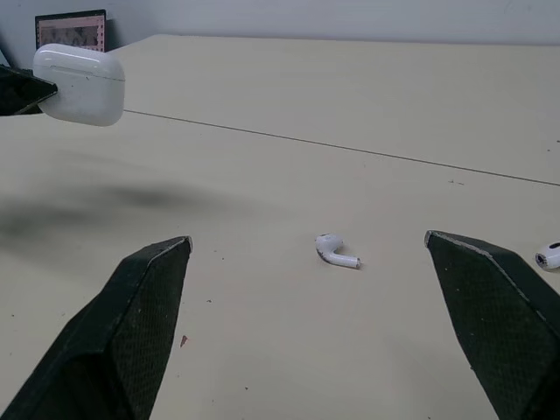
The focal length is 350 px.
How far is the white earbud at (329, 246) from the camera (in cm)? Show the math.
Physical span ≈ 2.4 cm
Edge pixels: (320, 235), (347, 266)
Span in the image = √((347 - 320)² + (266 - 235)²) = 41 px
Depth = focal length × physical span / span in the image = 350 × 2.4 / 41 = 20.5 cm
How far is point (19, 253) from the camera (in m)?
0.229
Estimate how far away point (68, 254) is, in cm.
22.4
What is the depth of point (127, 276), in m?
0.071
